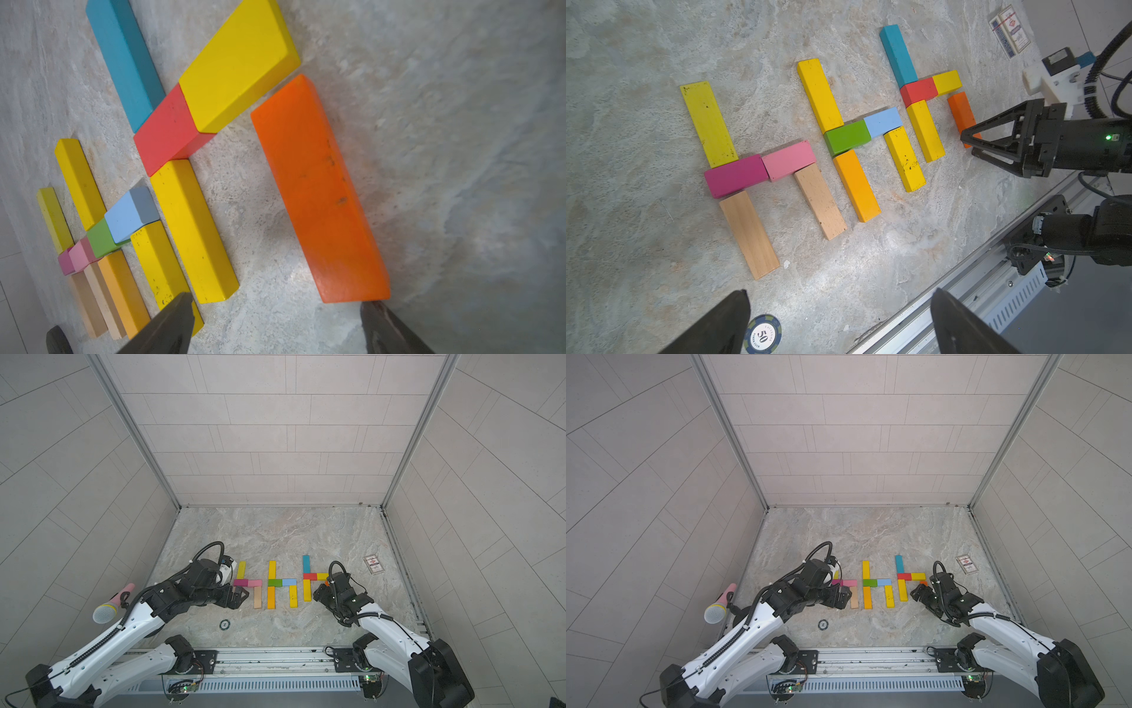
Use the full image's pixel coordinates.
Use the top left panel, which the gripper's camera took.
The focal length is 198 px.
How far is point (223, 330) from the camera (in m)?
0.16
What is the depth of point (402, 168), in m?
0.08
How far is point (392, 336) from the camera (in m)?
0.07
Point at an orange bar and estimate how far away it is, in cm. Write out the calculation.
Pixel: (318, 190)
Edge pixels: (278, 91), (360, 300)
Apparent size = sqrt((360 - 278)**2 + (300 - 91)**2) = 225 px
True size ~ 8.9 cm
Distance from the camera = focal length * true size / apparent size = 198 * 8.9 / 225 = 7.8 cm
